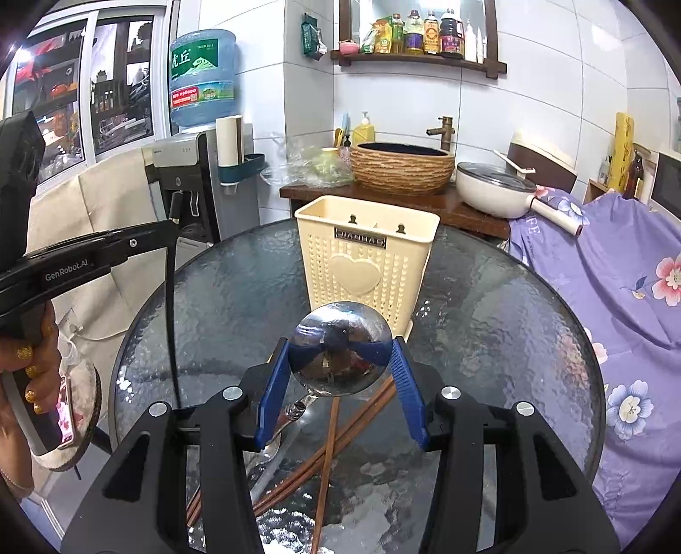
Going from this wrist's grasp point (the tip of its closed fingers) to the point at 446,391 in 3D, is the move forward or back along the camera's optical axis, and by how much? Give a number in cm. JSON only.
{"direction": "back", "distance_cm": 5.5}

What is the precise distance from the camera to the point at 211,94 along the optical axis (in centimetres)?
66.5

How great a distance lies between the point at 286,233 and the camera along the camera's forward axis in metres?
0.590

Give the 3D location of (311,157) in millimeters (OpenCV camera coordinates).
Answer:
(-105, -438, 905)

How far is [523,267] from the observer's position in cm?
47.5

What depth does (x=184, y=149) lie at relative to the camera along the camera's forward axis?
689 mm

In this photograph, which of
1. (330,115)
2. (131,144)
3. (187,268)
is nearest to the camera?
(187,268)

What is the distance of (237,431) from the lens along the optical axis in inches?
2.39

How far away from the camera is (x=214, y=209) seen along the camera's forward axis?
0.838m

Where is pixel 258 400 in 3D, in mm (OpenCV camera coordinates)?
(-26, 39, 73)

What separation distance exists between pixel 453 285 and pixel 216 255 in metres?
0.470

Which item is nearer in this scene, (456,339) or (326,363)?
(326,363)

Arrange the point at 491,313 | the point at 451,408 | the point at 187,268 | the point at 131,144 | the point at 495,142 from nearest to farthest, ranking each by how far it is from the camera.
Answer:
the point at 451,408, the point at 491,313, the point at 187,268, the point at 131,144, the point at 495,142

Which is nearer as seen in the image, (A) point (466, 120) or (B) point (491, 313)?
(B) point (491, 313)

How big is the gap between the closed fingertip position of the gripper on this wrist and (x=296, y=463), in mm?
156

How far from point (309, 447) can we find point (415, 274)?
0.642ft

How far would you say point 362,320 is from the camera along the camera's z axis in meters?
0.111

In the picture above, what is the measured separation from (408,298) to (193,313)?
31.7 cm

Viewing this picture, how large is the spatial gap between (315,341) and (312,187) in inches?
33.79

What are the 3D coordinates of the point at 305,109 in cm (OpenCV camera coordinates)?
(-13.8, -66.6, 90.3)

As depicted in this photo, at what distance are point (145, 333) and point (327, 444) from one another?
317 mm

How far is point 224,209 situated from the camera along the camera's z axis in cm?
88.1

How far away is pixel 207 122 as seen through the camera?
0.744 m

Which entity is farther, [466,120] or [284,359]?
[466,120]

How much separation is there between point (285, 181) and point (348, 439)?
0.875 metres

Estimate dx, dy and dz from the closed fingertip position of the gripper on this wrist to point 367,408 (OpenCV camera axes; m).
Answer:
(0.027, 0.101, 0.115)

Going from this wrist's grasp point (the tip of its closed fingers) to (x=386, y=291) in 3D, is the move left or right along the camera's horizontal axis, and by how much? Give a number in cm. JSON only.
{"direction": "right", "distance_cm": 4.7}
